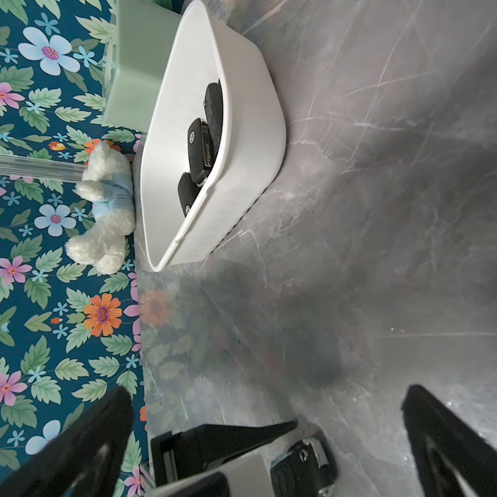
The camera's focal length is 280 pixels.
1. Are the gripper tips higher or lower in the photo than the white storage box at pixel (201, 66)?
Lower
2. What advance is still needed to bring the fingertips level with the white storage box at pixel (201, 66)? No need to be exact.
27 cm
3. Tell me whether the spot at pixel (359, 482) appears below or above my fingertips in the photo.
Below
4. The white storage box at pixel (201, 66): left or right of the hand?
Left
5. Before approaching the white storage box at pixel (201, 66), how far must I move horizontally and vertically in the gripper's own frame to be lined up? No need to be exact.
Left 6 cm, up 11 cm
